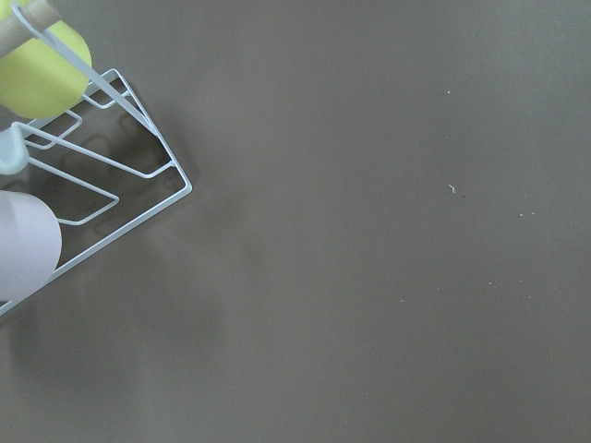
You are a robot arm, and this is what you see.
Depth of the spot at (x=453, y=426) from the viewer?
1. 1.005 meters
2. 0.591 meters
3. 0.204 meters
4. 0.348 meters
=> 4
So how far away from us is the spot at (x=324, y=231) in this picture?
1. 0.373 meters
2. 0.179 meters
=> 1
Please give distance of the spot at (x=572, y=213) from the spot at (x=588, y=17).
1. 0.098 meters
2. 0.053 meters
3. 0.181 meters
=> 3
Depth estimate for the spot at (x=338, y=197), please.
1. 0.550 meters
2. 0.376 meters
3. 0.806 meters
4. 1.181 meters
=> 2
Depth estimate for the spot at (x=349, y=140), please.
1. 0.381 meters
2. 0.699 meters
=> 1
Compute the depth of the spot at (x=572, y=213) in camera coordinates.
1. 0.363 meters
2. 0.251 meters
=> 1
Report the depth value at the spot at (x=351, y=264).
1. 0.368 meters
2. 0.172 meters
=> 1
